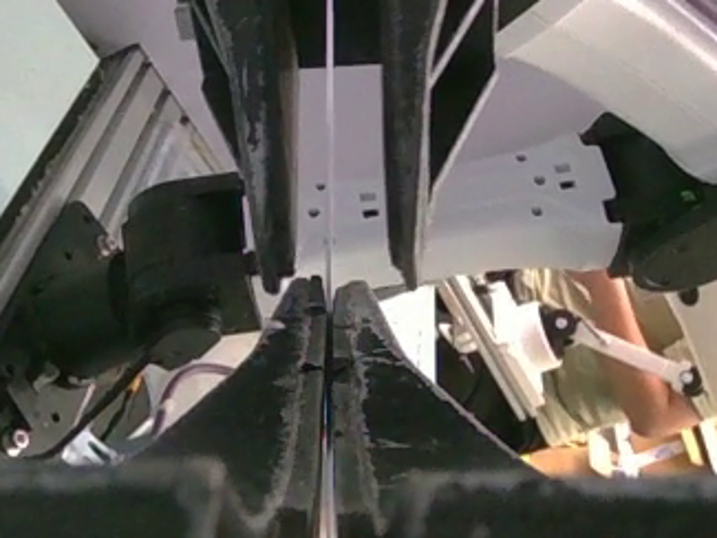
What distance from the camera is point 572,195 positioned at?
49.3 cm

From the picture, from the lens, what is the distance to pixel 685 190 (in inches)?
18.80

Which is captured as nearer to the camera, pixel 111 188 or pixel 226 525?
pixel 226 525

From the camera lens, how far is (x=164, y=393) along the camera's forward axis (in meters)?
0.582

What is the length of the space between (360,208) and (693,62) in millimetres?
184

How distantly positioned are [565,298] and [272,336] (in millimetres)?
1478

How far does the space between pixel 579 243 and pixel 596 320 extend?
1079 millimetres

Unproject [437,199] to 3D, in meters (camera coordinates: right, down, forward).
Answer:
(0.042, -0.037, 0.500)

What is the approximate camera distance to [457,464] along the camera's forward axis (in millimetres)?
81

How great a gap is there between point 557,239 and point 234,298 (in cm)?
16.8

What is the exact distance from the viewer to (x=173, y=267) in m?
0.490

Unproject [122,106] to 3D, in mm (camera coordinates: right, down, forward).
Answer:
(-185, -128, 734)

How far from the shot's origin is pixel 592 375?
5.418ft

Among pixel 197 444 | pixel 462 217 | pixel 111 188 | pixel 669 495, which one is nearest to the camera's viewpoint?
pixel 669 495

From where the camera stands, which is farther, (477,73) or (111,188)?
(111,188)

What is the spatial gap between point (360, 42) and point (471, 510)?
0.201 metres

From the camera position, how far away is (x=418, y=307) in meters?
1.252

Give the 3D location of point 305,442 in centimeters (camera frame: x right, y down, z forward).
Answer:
(-0.5, 1.5, 8.7)

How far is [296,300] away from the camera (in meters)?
0.133

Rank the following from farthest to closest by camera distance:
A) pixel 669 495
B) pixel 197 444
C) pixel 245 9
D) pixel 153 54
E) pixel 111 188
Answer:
pixel 153 54 > pixel 111 188 > pixel 245 9 > pixel 197 444 > pixel 669 495

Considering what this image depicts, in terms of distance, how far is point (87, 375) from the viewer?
54.7 centimetres

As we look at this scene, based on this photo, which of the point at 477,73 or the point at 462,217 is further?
the point at 462,217
